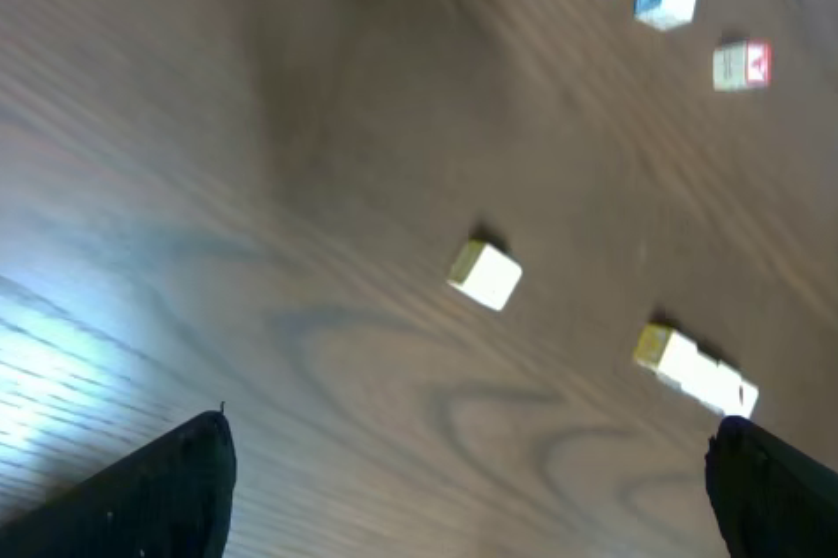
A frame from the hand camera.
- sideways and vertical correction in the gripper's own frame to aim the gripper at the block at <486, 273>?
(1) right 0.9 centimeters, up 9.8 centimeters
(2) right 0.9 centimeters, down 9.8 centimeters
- 2
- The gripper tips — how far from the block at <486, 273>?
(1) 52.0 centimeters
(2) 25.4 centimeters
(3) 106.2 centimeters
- 2
